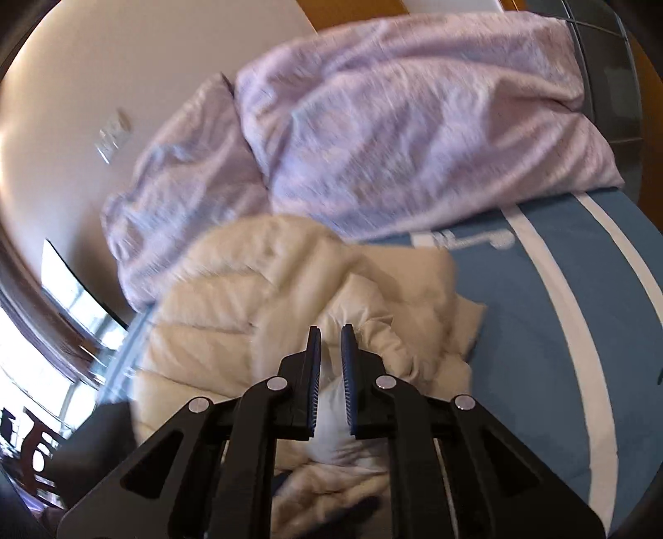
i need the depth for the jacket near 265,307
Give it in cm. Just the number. 15.6
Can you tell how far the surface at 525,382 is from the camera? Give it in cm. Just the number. 14.1
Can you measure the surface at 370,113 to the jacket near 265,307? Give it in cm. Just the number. 24.7
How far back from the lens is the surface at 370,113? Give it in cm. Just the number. 25.9
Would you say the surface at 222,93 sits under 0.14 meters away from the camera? No
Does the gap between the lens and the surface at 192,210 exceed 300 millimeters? Yes
